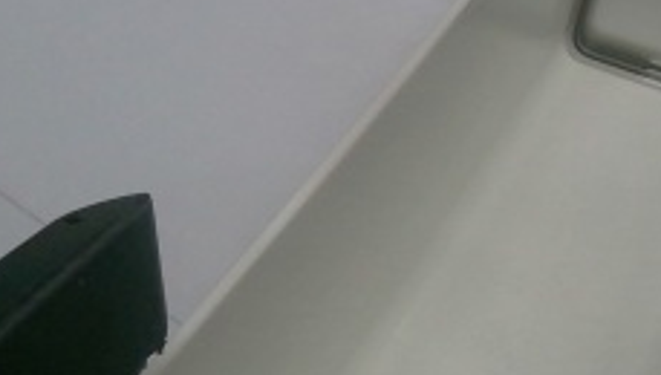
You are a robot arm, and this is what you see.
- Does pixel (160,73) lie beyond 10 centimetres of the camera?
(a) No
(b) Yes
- (b)
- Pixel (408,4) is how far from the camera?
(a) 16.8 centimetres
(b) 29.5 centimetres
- (b)
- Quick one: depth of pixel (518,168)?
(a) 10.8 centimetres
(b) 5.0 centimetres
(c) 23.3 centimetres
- (c)
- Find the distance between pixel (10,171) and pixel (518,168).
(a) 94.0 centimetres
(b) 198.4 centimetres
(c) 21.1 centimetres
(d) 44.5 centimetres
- (c)
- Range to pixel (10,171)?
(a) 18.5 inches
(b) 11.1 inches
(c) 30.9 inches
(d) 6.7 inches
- (b)
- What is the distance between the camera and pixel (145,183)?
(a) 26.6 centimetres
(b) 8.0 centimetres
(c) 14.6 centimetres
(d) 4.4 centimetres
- (a)
